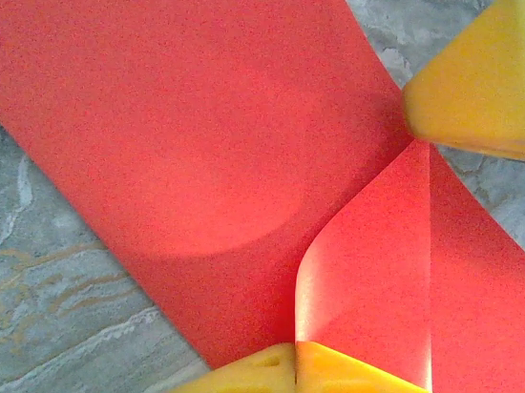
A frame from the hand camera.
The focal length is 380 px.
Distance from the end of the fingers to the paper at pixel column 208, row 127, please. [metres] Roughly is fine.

0.06

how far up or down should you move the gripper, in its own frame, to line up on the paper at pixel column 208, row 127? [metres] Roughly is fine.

0.05 up

